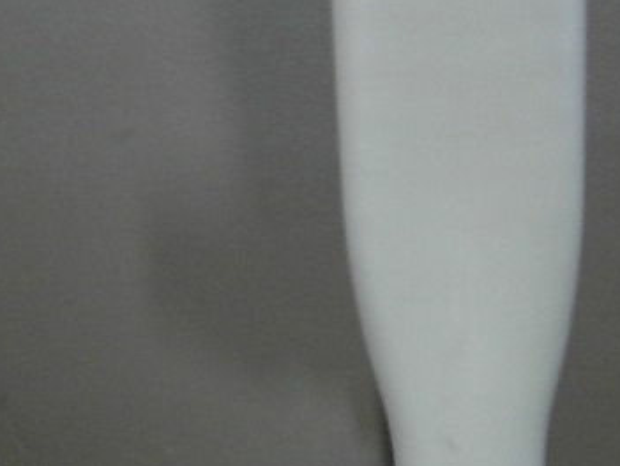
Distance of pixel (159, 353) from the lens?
Around 0.239 m.

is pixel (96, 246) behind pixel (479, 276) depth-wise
Yes.

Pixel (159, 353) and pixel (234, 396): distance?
Around 0.024 m.

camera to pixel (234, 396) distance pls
Around 0.237 m.

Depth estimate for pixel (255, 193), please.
Around 0.232 m.

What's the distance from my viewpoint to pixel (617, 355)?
Around 0.217 m.

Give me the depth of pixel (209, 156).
Around 0.233 m.

